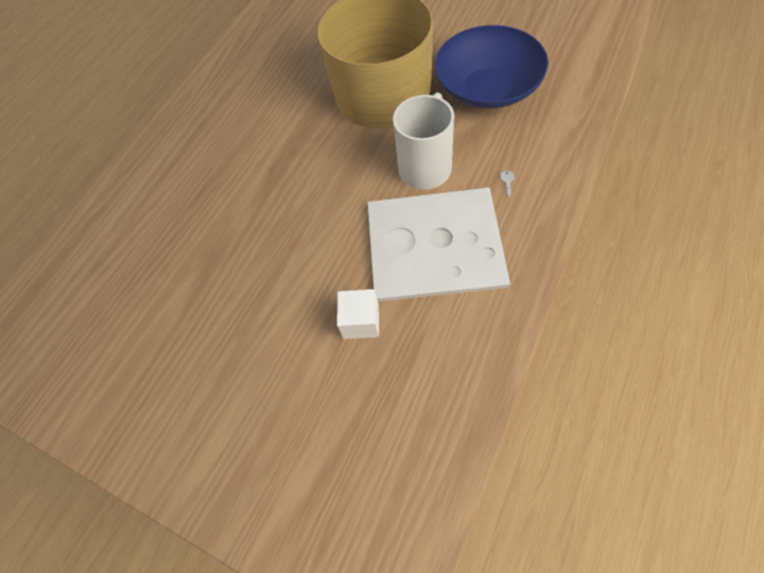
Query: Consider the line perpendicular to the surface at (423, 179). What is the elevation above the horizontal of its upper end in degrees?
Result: 0
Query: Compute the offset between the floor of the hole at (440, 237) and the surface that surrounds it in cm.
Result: 0.7
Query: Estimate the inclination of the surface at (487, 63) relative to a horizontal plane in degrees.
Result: 26
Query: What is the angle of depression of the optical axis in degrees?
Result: 63
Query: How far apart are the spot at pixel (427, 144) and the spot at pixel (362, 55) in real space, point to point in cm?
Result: 29.8
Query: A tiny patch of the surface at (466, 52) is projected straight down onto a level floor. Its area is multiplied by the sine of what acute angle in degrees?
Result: 51
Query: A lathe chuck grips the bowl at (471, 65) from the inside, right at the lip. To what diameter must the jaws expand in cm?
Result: 16.4
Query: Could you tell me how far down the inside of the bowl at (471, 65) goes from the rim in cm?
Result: 4.4
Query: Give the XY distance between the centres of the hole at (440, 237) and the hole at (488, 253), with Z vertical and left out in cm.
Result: 6.6
